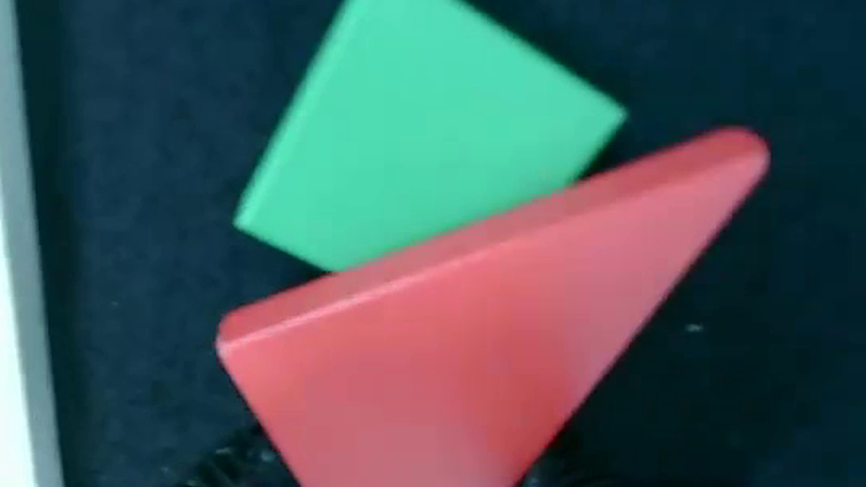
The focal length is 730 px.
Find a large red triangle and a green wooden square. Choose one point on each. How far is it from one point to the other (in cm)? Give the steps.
Large red triangle: pixel (410, 379), depth ≈ 10.4 cm
Green wooden square: pixel (428, 121), depth ≈ 9.1 cm
Gap in the image plane ≈ 3.3 cm
Depth gap = 10.4 - 9.1 = 1.3 cm
Distance = √(gap in the image plane² + depth gap²) = √(3.3² + 1.3²) = 3.5 cm
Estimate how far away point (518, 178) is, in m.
0.095
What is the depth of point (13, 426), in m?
0.113
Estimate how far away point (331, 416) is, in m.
0.107
